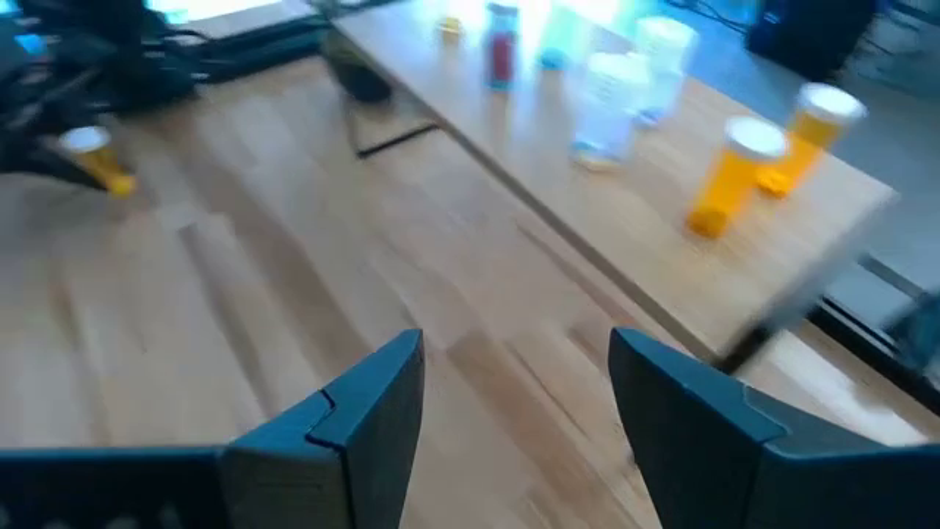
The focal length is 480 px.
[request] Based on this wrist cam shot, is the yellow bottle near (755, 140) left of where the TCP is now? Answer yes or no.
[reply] no
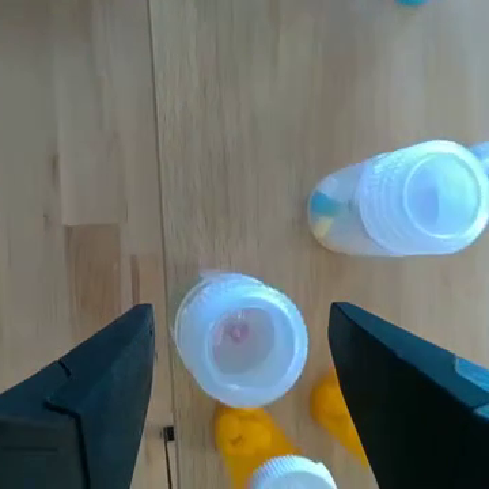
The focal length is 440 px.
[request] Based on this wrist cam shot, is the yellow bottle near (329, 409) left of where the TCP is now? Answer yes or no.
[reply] no
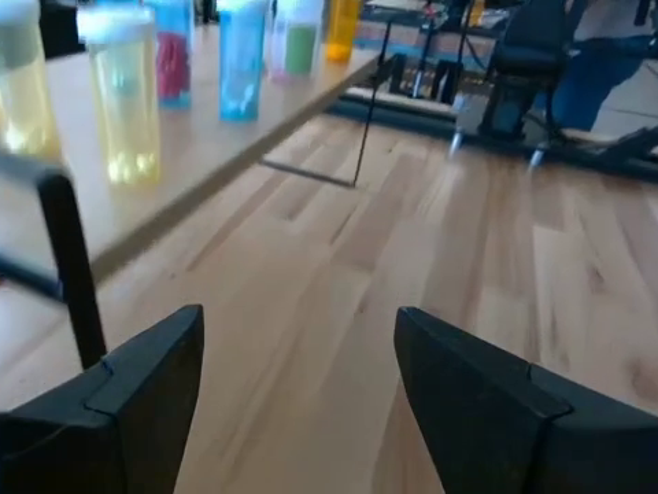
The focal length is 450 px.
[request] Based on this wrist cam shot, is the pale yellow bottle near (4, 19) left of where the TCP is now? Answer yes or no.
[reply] yes
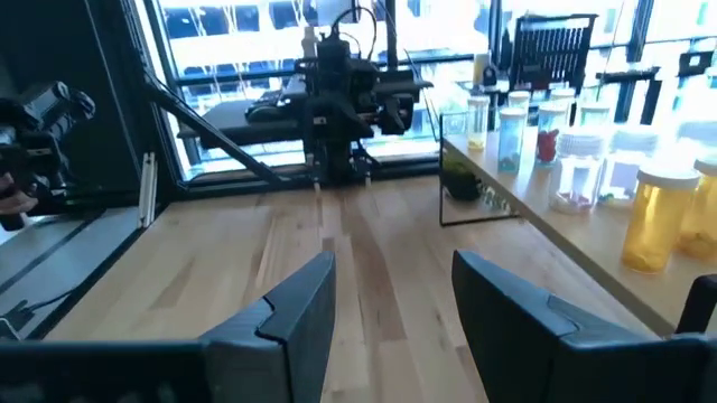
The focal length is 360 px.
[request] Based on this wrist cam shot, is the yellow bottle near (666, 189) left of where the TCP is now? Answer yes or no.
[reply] no
